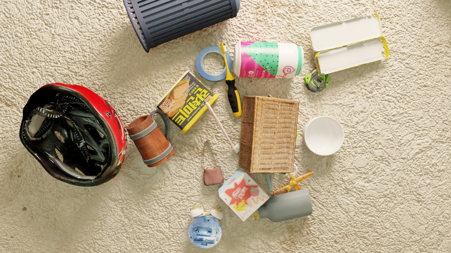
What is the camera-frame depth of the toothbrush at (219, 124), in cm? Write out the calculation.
Opposite edges: (207, 102), (238, 152)
Actual size across the line of sight ≈ 15.1 cm
Size in pixels = √((238 - 207)² + (152 - 102)²) = 59 px
Focal length ≈ 320 px
Distance = focal length × actual size / size in pixels = 320 × 15.1 / 59 = 81.9 cm
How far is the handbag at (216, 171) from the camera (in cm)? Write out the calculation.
Opposite edges: (207, 139), (214, 184)
Actual size across the line of sight ≈ 12.2 cm
Size in pixels = √((214 - 207)² + (184 - 139)²) = 46 px
Distance = focal length × actual size / size in pixels = 320 × 12.2 / 46 = 84.9 cm
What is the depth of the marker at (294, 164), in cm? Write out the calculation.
Opposite edges: (298, 131), (284, 174)
Actual size across the line of sight ≈ 12.1 cm
Size in pixels = √((298 - 284)² + (174 - 131)²) = 45 px
Distance = focal length × actual size / size in pixels = 320 × 12.1 / 45 = 86.0 cm
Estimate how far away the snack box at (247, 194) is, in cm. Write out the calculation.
Opposite edges: (228, 178), (257, 209)
Actual size across the line of sight ≈ 11.1 cm
Size in pixels = √((257 - 228)² + (209 - 178)²) = 42 px
Distance = focal length × actual size / size in pixels = 320 × 11.1 / 42 = 84.6 cm
